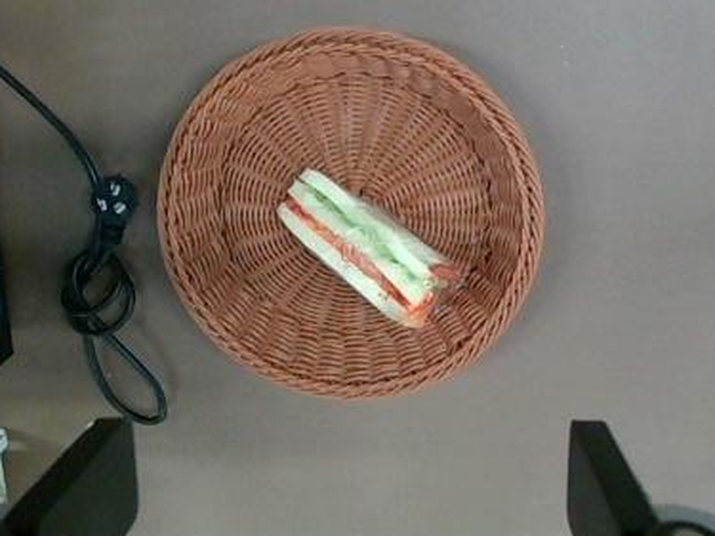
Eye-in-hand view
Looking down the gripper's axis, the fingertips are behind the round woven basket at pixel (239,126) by 42.7 centimeters.
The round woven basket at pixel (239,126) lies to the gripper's left.
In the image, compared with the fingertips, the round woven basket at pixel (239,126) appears higher.
